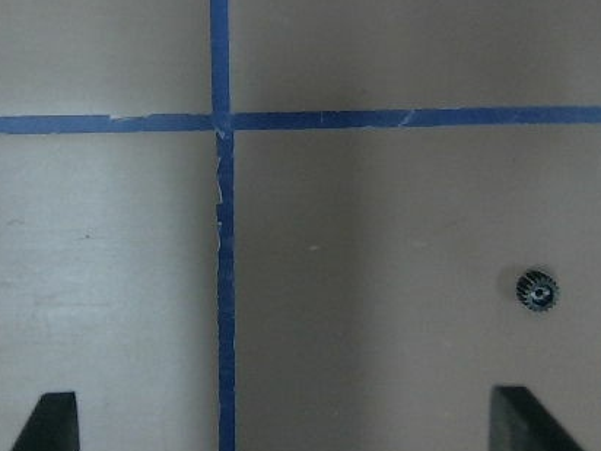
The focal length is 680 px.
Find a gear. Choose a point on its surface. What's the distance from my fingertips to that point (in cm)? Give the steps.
Where the fingertips would meet: pixel (279, 403), depth ≈ 16.0 cm
Gear: pixel (539, 292), depth ≈ 39.9 cm
Forward = object depth − fingertip depth = 39.9 − 16.0 = 23.9 cm
Right of the fingertips ≈ 17.1 cm
Down from the fingertips ≈ 2.1 cm
Distance = √(forward² + right² + down²) = √(23.9² + 17.1² + 2.1²) = 29.5 cm
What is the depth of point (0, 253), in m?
0.389
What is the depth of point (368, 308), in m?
0.401
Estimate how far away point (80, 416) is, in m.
0.407
